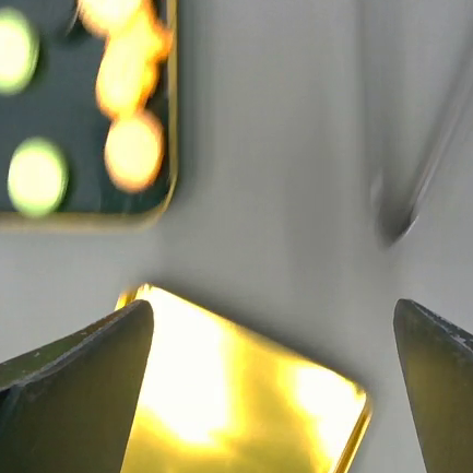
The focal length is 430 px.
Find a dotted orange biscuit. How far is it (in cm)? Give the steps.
Pixel: (134, 138)
Endpoints: (134, 115), (134, 192)
Apparent size = 192 − 115 = 77 px
Physical size ≈ 4.9 cm
Depth = focal length × physical size / apparent size = 430 × 4.9 / 77 = 27.4 cm
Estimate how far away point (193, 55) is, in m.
0.266
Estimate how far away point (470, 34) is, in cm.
22.5
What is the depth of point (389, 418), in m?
0.256
